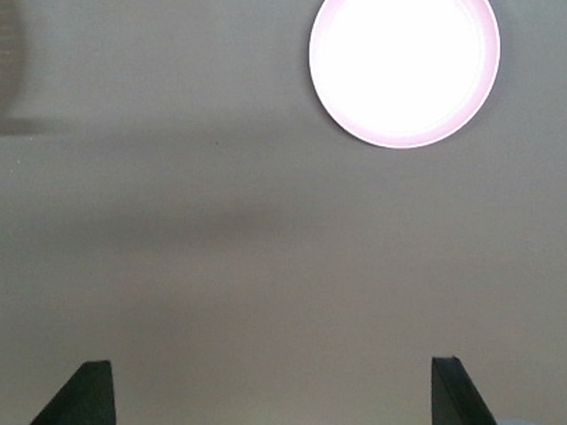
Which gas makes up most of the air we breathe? Nitrogen
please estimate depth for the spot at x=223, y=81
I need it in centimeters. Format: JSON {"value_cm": 58.7}
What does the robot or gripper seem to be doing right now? It seems to be hovering over a plain surface with its jaws open and empty.
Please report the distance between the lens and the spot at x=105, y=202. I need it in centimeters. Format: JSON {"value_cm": 63.9}
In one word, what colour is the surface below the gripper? Grey
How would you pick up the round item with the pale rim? Grip it gently by its rim.
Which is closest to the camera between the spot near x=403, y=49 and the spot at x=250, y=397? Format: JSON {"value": "spot near x=403, y=49"}
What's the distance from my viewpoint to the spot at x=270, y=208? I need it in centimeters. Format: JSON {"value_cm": 62.8}
